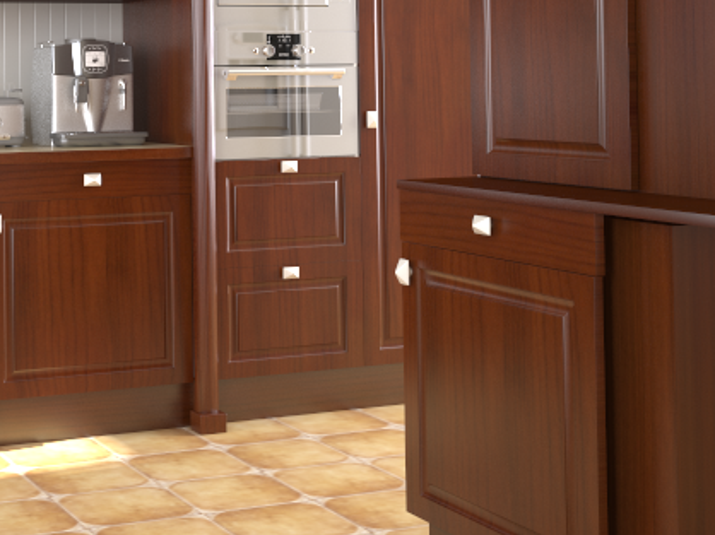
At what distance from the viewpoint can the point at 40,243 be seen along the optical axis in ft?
13.7

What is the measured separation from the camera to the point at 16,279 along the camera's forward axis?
4.14 m

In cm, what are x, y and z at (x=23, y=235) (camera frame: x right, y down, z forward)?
(-92, -8, 414)

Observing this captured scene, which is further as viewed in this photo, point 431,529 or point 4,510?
point 4,510

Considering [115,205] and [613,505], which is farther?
[115,205]

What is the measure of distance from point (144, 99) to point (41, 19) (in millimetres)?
424

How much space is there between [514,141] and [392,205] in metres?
1.66

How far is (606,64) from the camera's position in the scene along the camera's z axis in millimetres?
2780

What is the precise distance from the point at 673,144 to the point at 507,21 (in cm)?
51

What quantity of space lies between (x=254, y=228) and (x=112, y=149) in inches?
20.4

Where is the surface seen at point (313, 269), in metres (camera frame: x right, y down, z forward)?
(-0.13, 0.00, 4.58)

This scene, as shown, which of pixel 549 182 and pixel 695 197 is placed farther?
pixel 549 182

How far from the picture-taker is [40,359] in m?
4.20

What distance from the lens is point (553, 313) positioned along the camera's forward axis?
270 cm

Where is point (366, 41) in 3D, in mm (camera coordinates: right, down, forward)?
(33, -682, 4591)

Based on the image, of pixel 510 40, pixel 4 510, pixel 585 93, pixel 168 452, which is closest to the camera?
pixel 585 93

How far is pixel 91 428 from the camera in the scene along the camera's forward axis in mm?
4322

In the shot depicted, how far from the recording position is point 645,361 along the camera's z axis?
2592 millimetres

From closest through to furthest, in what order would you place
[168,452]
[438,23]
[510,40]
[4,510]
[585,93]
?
[585,93] < [510,40] < [4,510] < [168,452] < [438,23]

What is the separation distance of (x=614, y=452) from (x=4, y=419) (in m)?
2.06

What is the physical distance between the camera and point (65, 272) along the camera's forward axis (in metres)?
4.21

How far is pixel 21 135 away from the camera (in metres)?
4.34

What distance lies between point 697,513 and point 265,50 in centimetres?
226
